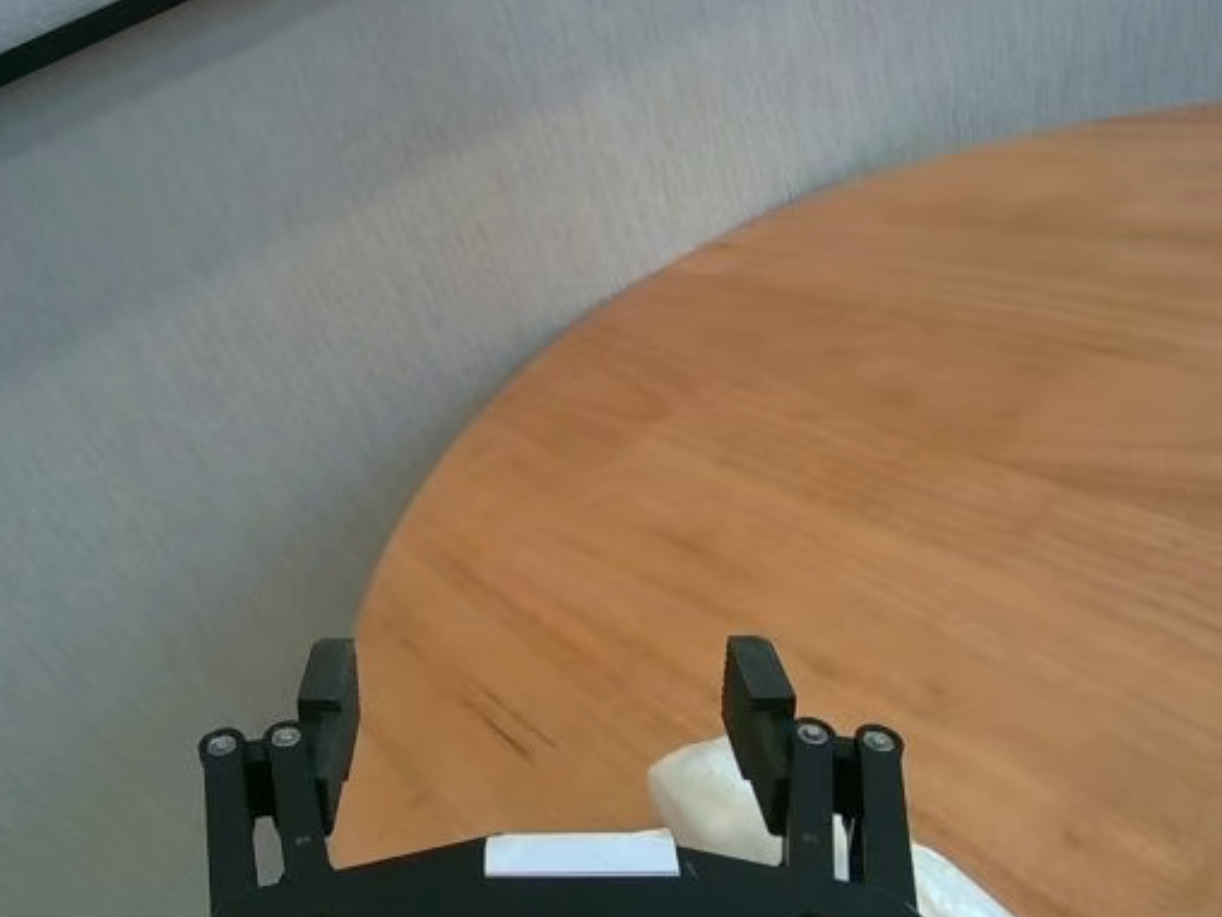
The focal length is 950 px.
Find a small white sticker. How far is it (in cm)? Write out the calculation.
Position in the image: (580, 858)
Edges: (484, 854), (677, 854)
Size in pixels = 677 − 484 = 193 px
Real size ≈ 2.2 cm
Depth = focal length × real size ÷ size in pixels = 950 × 2.2 ÷ 193 = 10.8 cm
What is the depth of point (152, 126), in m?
0.44
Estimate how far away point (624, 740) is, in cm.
30.7
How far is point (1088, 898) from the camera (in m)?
0.22
